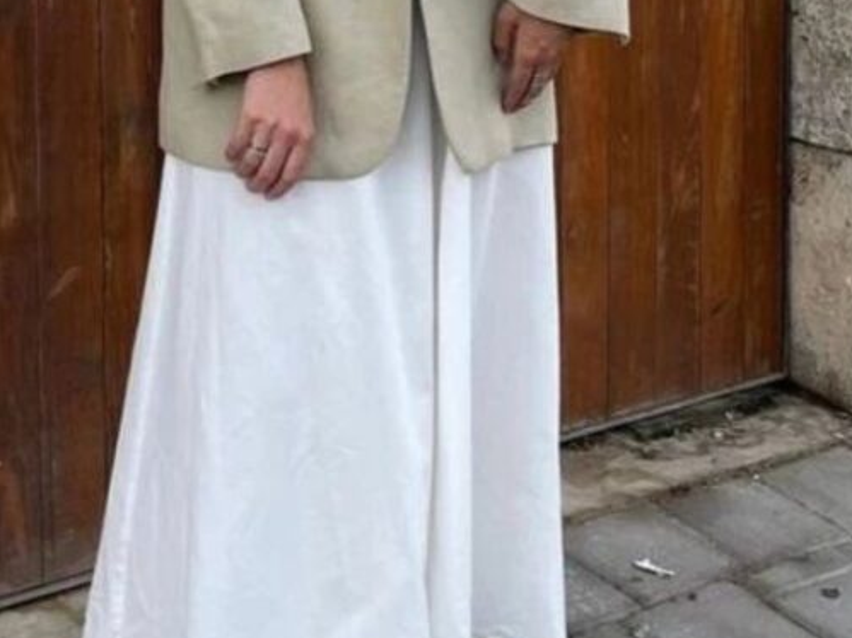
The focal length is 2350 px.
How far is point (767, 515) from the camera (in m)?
4.066
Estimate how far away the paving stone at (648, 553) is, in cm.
393.0
